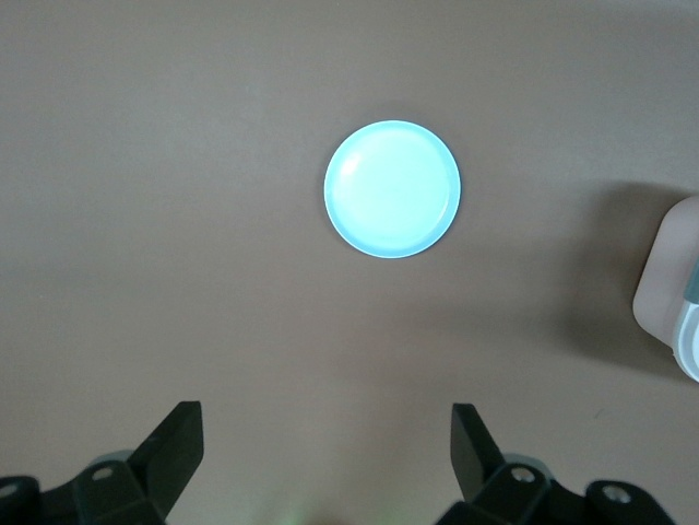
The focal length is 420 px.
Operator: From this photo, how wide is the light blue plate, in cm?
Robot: The width across the light blue plate works out to 18.5 centimetres.
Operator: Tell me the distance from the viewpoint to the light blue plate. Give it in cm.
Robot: The camera is separated from the light blue plate by 58.8 centimetres.
